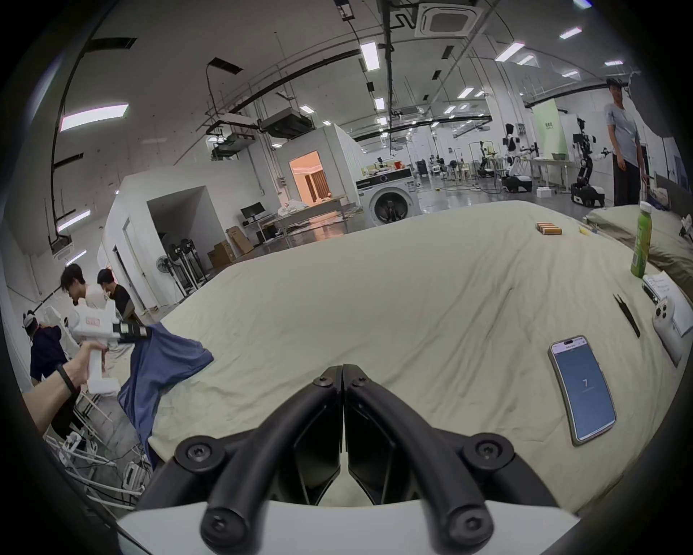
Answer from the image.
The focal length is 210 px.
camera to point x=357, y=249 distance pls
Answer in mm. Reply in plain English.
In camera coordinates, point x=357, y=249 has a depth of 823 millimetres.
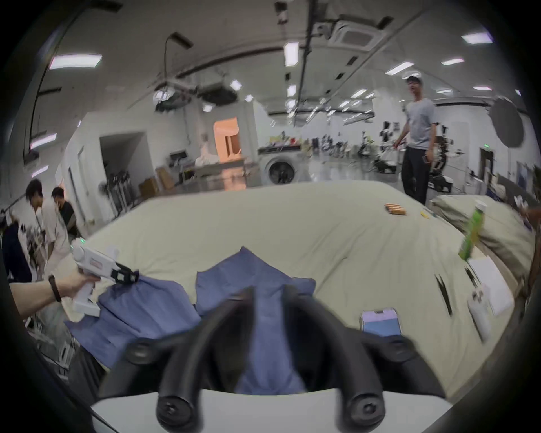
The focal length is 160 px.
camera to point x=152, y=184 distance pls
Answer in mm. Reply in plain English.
In camera coordinates, point x=152, y=184 has a depth of 4499 millimetres.
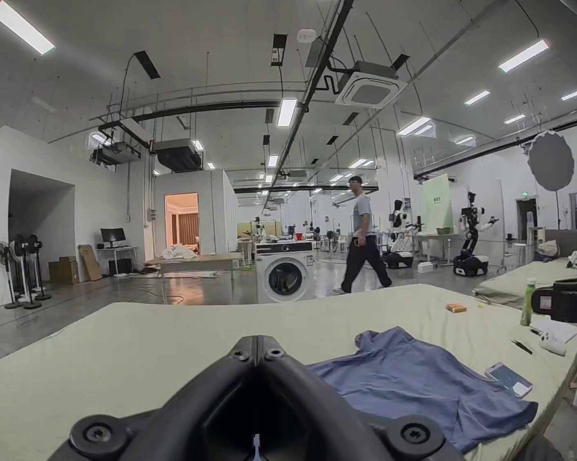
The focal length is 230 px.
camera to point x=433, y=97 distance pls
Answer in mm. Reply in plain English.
In camera coordinates, point x=433, y=97 has a depth of 6257 millimetres.
